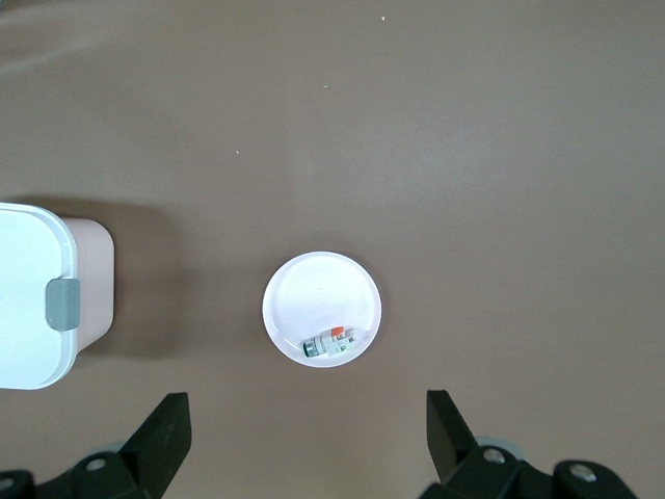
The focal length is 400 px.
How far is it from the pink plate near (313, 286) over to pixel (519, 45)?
0.473 m
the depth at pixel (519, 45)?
0.587 m
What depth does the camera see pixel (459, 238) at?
0.622 m
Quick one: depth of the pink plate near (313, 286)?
0.633 m
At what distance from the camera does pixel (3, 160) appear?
0.636 m
